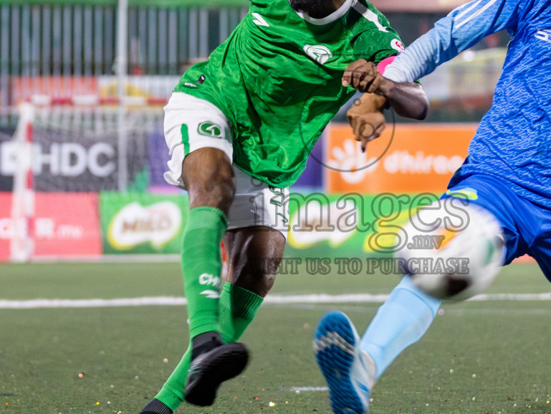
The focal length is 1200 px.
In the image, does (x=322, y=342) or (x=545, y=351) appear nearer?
(x=322, y=342)

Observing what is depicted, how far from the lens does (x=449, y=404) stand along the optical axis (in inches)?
234

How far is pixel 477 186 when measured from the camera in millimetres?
4377

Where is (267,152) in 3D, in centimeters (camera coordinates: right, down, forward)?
(-3, -22, 486)

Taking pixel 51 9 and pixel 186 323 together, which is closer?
pixel 186 323

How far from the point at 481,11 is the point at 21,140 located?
600 inches

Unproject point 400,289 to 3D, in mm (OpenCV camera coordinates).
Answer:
(437, 288, 4192)

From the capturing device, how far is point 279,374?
7141 mm

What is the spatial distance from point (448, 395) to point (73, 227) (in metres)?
13.1

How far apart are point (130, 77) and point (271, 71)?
16.6 m

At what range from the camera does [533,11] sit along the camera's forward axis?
14.9 ft

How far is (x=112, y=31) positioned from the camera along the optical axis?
71.9ft

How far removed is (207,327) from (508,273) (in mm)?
13255

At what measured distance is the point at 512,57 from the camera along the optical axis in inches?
181

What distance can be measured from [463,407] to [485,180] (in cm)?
180

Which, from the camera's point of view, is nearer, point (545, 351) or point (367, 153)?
point (545, 351)

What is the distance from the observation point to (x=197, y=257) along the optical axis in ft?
14.1

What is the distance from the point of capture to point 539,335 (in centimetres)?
907

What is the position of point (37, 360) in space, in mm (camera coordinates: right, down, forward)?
(-1513, 976, 7851)

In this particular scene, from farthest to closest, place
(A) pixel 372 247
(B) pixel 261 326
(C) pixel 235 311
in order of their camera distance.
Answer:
(A) pixel 372 247 → (B) pixel 261 326 → (C) pixel 235 311

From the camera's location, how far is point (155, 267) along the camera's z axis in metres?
17.3

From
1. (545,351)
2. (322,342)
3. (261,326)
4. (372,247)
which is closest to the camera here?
(322,342)

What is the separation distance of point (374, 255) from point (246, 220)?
14177 mm
